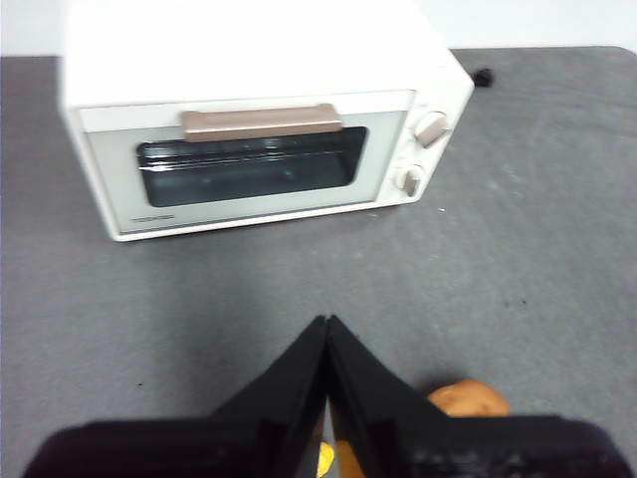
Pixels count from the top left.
Operator: What's the distance to the oven @ (258, 119) from the camera position?
Robot: Around 37.6 cm
Operator: I want the one farther from the camera, the point at (272, 377) or the point at (362, 288).
Robot: The point at (362, 288)
Operator: How long would a straight line from the bench @ (518, 250) to the point at (425, 270) be?
Robot: Around 13.9 cm
Operator: Hey, which is nearer the camera, the point at (484, 68) or the bench @ (518, 250)?
Robot: The bench @ (518, 250)
Operator: checking depth order, the point at (80, 396) or the point at (425, 270) nearer the camera?
Robot: The point at (80, 396)
Operator: Give the 3D distance separating the point at (80, 396) and the oven @ (258, 119).
Robot: Around 29.4 cm
Operator: Tell me how far into the scene the point at (181, 291) sits, measured from the camera.
Robot: Around 48.5 cm
Operator: Q: distance between the point at (484, 68) and the point at (272, 377)?
Robot: Around 86.2 cm
